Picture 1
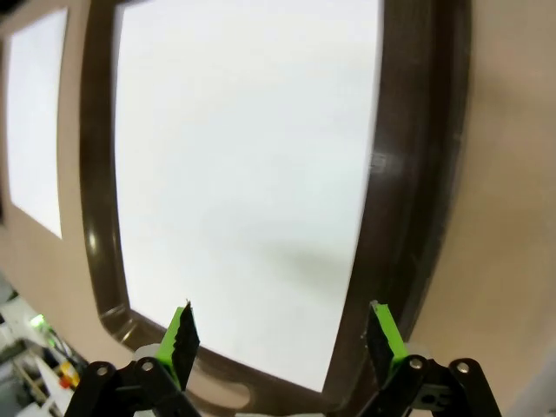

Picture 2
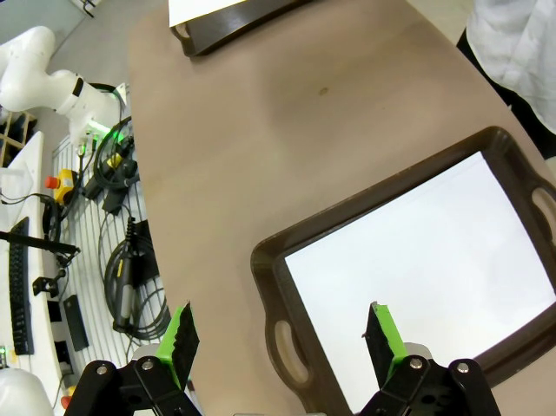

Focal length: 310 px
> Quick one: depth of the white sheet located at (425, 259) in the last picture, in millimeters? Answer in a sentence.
Along the camera's viewing axis, the white sheet located at (425, 259) in the last picture is 355 millimeters out.
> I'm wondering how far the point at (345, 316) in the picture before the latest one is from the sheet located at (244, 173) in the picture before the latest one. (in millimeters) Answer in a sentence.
The sheet located at (244, 173) in the picture before the latest one and the point at (345, 316) in the picture before the latest one sit about 120 millimeters from each other.
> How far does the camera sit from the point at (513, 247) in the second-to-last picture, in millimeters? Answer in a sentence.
The camera depth at the point at (513, 247) in the second-to-last picture is 151 millimeters.
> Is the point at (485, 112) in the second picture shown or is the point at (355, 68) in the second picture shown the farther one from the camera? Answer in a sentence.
For the point at (485, 112) in the second picture shown versus the point at (355, 68) in the second picture shown, the deeper object is the point at (355, 68) in the second picture shown.
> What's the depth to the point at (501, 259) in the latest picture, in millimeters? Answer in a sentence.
Seen from the camera, the point at (501, 259) in the latest picture lies at a depth of 320 millimeters.
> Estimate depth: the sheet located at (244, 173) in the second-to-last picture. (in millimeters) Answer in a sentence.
The camera is separated from the sheet located at (244, 173) in the second-to-last picture by 210 millimeters.
